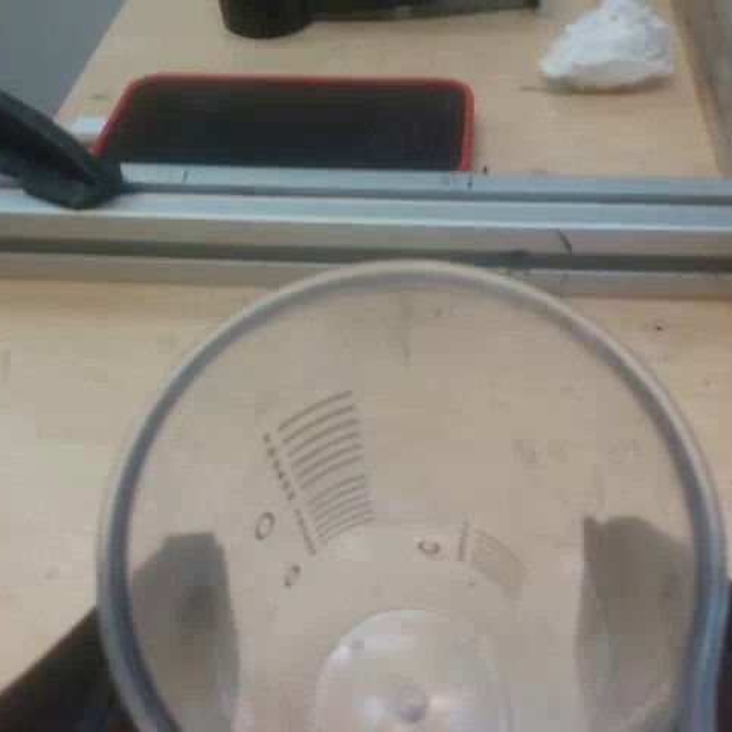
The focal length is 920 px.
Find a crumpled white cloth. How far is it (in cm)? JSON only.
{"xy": [610, 44], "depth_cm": 40.5}
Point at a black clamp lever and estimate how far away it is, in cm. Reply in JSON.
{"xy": [2, 138], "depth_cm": 31.5}
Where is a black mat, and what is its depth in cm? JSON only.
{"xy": [292, 122], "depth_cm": 38.1}
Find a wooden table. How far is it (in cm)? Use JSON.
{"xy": [2, 458], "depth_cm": 28.3}
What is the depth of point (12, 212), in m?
0.319
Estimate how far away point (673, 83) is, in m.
0.421
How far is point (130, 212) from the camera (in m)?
0.317
